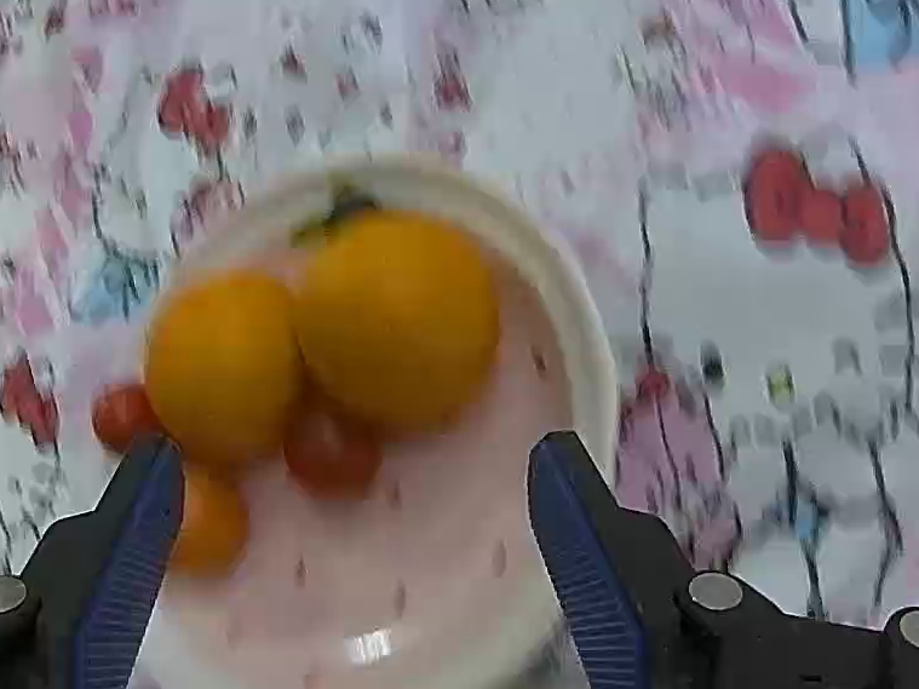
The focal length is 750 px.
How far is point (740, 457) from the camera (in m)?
0.168
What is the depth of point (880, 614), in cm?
13.5
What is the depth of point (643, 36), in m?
0.221
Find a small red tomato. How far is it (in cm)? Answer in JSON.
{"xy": [332, 451], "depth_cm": 22.5}
